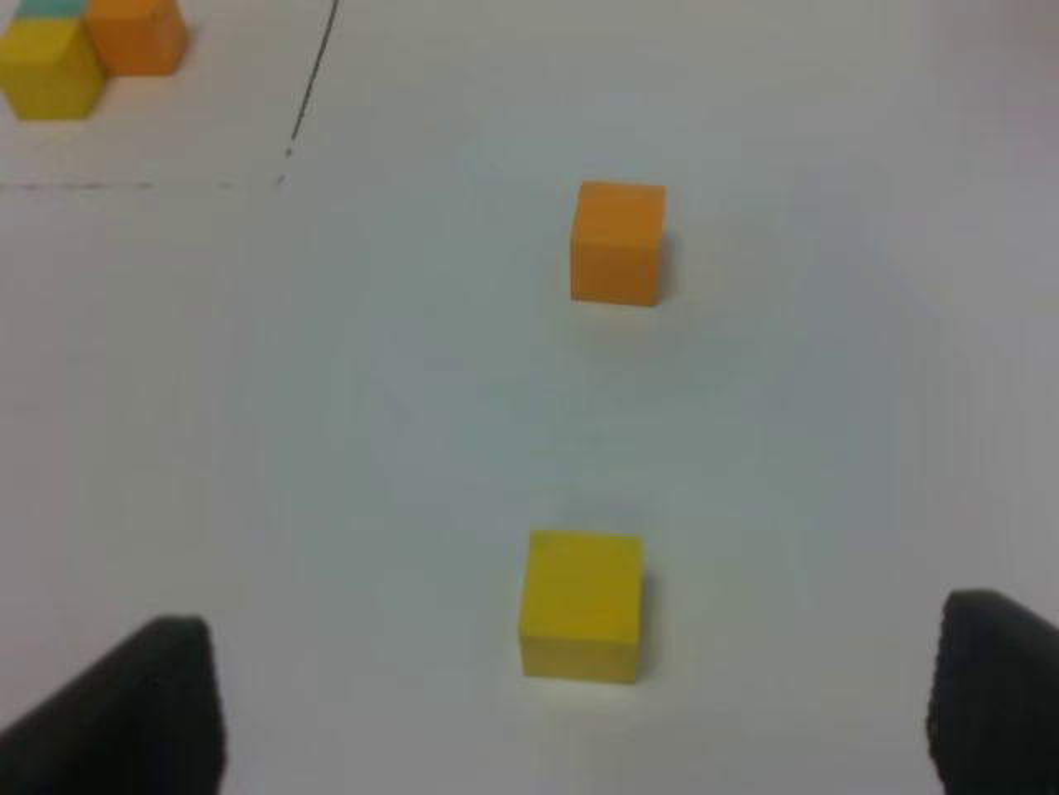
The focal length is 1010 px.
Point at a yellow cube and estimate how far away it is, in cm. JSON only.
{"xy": [581, 607], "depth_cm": 28.8}
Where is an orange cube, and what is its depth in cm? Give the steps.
Pixel: (619, 242)
Edges: (612, 302), (621, 183)
Apparent size = √((621 - 612)² + (302 - 183)²) = 119 px
Real size ≈ 4.5 cm
Depth = focal length × real size / apparent size = 1010 × 4.5 / 119 = 38.2 cm
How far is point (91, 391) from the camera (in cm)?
37.3
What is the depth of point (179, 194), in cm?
43.6
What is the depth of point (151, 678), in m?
0.101
